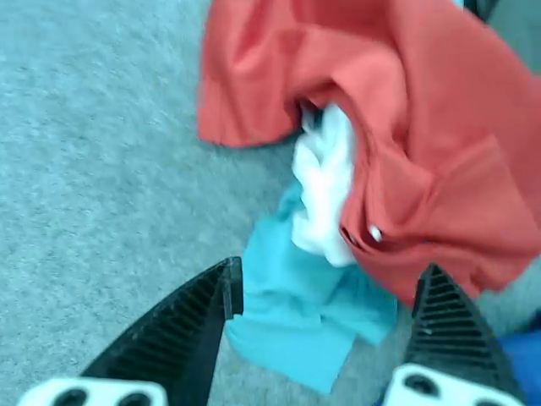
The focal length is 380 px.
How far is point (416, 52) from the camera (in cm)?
20.9
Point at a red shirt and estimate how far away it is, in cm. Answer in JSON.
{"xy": [406, 127], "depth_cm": 21.8}
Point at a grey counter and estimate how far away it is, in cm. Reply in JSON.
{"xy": [94, 169], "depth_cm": 27.1}
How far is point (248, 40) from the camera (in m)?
0.263
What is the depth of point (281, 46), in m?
0.265
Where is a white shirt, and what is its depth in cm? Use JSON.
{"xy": [325, 187], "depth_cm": 21.6}
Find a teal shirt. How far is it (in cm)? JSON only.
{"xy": [313, 321], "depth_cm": 26.6}
